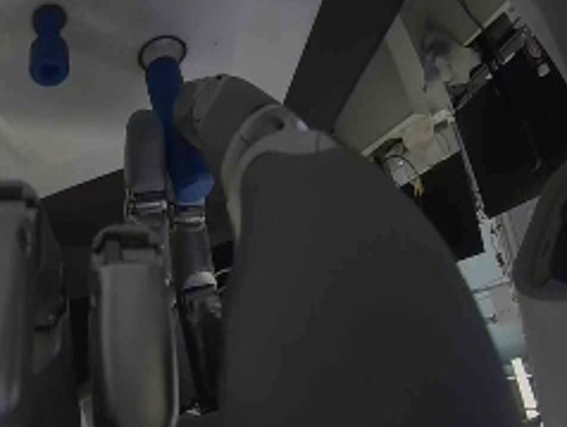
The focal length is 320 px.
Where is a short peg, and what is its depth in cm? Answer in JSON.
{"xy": [48, 46], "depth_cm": 8.4}
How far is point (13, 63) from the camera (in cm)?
9.7
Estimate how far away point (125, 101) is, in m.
0.152
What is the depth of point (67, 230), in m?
0.281
